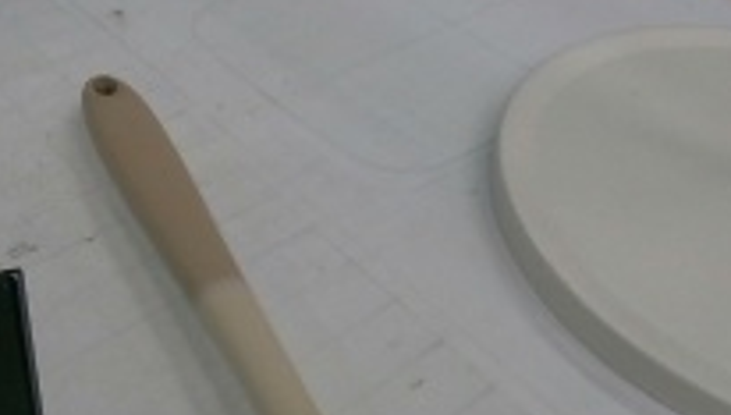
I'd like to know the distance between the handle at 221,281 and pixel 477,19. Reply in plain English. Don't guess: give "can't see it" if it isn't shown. The handle at 221,281 and pixel 477,19 sit about 20.3 cm from each other.
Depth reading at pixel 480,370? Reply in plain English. The estimated depth of pixel 480,370 from the camera is 21.4 cm.
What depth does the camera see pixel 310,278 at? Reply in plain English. From the viewpoint of this photo, pixel 310,278 is 23.5 cm away.
